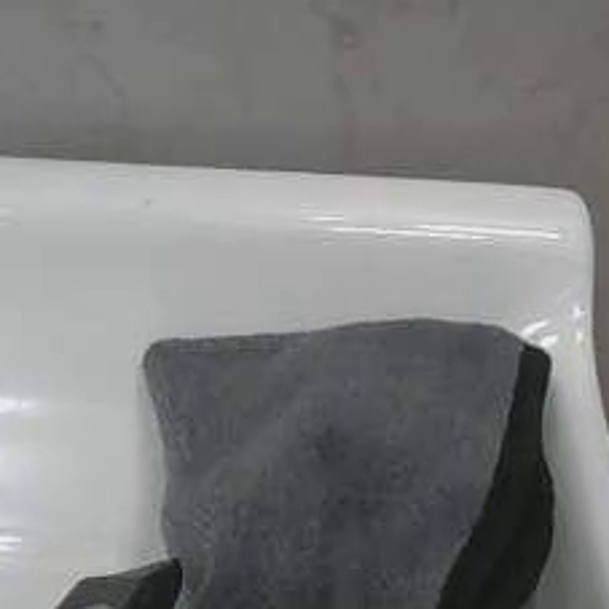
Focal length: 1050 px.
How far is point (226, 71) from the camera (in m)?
0.284
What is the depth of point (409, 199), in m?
0.294
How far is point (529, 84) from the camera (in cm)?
29.5
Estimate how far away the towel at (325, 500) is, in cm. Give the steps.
Real size ≈ 8.6 cm
Edges: (161, 509), (552, 489)
Apparent size = √((552 - 161)² + (509 - 489)²) = 392 px
Depth = focal length · real size / apparent size = 1050 · 8.6 / 392 = 23.0 cm
